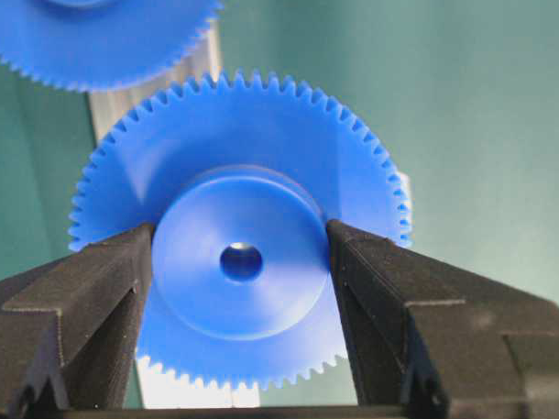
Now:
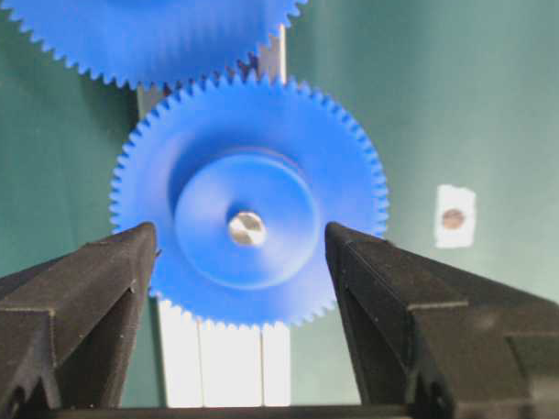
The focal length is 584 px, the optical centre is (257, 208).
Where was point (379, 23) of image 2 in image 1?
[305, 28]
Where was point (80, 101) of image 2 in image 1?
[46, 112]
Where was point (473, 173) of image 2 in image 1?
[404, 159]
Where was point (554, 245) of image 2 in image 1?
[488, 222]
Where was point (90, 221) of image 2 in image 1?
[61, 222]
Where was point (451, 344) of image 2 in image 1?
on the gripper
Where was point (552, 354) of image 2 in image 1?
on the gripper
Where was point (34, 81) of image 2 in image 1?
[5, 97]
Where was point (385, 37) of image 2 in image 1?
[312, 39]
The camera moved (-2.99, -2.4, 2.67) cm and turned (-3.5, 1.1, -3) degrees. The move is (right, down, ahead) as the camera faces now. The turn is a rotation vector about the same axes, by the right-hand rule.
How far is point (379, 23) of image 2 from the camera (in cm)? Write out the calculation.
Match in image 1: (305, 28)
Lens distortion: small
With the camera's turn undone = (305, 28) rotated by (3.5, -1.1, 3) degrees = (305, -9)
Shift in x = 305 − 379 = -74 px
Pixels from centre = 305 − 257 = 48 px
Depth = (focal length × move right − pixels from centre × move ahead) / shift = (584 × (-2.99) − 48 × 2.67) / (-74) = (-1746.16 − 128.16) / (-74) = -1874.32 / (-74) = 25.3 cm
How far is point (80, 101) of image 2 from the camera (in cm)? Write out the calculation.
Match in image 1: (46, 112)
Lens distortion: small
With the camera's turn undone = (46, 112) rotated by (3.5, -1.1, 3) degrees = (37, 63)
Shift in x = 37 − 80 = -43 px
Pixels from centre = 37 − 257 = -220 px
Depth = (focal length × move right − pixels from centre × move ahead) / shift = (584 × (-2.99) − (-220) × 2.67) / (-43) = (-1746.16 − (-587.4)) / (-43) = -1158.76 / (-43) = 26.9 cm
